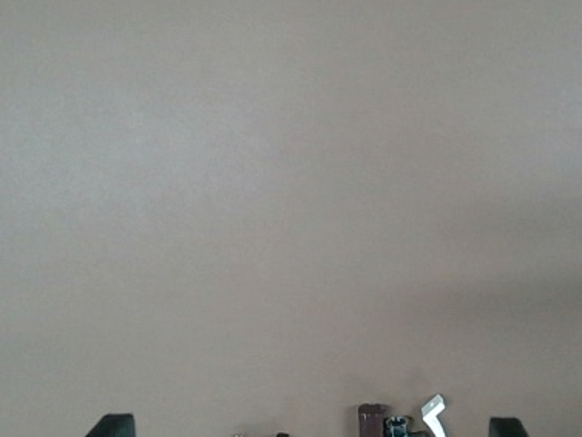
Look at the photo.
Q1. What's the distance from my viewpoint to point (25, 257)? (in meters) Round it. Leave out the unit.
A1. 0.65

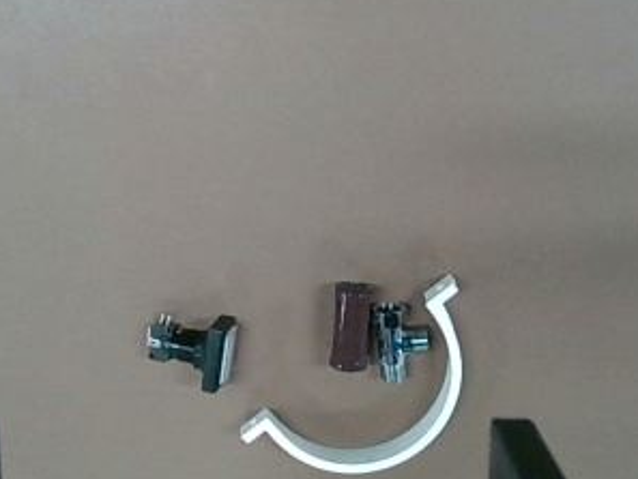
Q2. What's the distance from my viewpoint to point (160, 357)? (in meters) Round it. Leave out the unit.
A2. 0.63

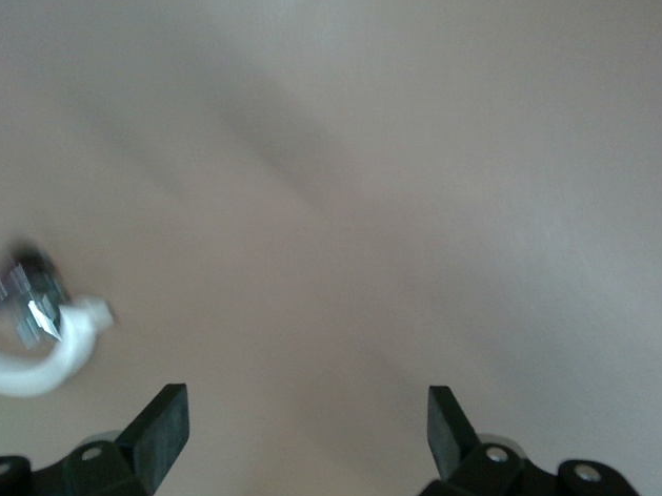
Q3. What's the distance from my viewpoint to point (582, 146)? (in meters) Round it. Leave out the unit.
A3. 0.27

